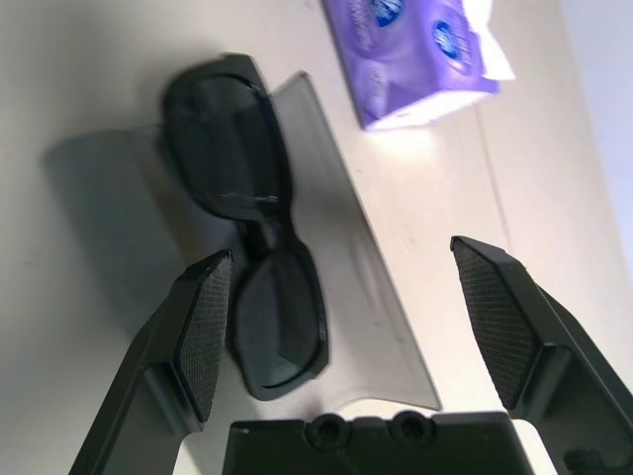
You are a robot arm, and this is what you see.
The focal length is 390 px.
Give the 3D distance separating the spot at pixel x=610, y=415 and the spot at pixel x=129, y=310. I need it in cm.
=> 14.0
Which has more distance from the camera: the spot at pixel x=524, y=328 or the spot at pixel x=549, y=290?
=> spot at pixel x=549, y=290
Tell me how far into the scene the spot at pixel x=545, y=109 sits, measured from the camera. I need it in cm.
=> 56.8
